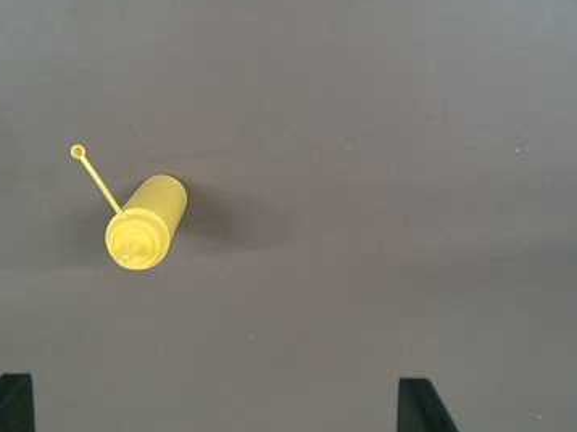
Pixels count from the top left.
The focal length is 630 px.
approach-axis distance from the fingertips to the yellow squeeze bottle	28.9 centimeters.
required lateral move for the yellow squeeze bottle	Left.
